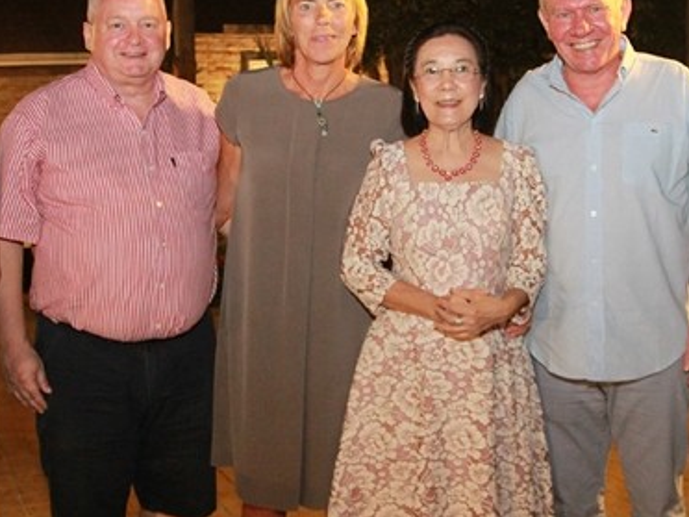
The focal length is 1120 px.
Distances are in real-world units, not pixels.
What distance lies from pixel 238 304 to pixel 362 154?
680 mm

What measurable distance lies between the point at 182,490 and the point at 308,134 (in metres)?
1.33

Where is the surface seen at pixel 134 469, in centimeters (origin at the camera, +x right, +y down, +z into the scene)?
(-74, 74, 395)

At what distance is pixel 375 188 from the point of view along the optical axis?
11.9 ft

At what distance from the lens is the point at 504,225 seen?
3575 mm

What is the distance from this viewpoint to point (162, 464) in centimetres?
395

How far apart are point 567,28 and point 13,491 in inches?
156

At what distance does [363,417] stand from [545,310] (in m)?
0.73

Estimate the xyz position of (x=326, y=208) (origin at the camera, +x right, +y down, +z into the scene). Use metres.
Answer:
(-0.06, -0.17, 3.85)

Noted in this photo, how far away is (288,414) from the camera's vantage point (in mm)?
3906

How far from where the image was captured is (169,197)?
3.72m

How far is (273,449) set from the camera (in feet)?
12.9

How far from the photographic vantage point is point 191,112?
393 cm

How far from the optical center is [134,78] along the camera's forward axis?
12.2ft

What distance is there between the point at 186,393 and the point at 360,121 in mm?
1121

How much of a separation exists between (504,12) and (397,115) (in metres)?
8.85

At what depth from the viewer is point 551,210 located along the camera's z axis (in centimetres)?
375

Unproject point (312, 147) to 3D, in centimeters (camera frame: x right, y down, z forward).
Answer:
(-11, -38, 383)
